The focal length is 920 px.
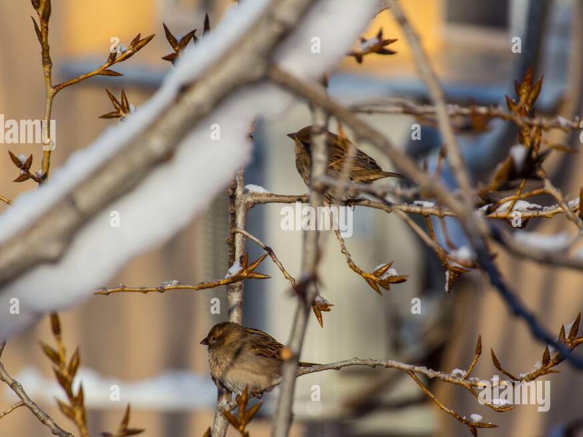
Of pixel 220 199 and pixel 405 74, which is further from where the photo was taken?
pixel 405 74

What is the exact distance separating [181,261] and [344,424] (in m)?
1.47

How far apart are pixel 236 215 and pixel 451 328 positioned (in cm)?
401

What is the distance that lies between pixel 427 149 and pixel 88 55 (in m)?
2.19

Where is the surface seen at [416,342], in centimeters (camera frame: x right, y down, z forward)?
(77, 76, 558)

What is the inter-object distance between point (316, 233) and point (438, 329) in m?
4.67

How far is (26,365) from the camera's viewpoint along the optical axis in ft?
16.0

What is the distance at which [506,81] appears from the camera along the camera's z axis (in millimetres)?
5652

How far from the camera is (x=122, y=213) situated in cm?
98

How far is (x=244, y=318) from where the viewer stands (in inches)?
202

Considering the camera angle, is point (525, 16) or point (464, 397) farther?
point (464, 397)

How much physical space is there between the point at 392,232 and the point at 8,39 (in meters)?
2.45

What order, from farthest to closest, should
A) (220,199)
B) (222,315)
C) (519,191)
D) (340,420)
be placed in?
(340,420) → (222,315) → (220,199) → (519,191)

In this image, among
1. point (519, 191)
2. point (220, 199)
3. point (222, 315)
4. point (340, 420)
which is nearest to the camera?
point (519, 191)

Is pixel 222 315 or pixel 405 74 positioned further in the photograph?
pixel 405 74

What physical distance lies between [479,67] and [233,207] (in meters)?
4.30

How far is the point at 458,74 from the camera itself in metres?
5.67

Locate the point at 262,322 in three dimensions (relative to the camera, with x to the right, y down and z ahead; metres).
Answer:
(-0.17, 0.60, 5.29)

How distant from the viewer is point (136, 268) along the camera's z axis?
17.1 feet

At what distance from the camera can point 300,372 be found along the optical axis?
5.40 ft

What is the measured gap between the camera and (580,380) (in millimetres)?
4650

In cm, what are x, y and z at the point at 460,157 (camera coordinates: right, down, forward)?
(18, -6, 95)

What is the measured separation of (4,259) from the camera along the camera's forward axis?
94 cm
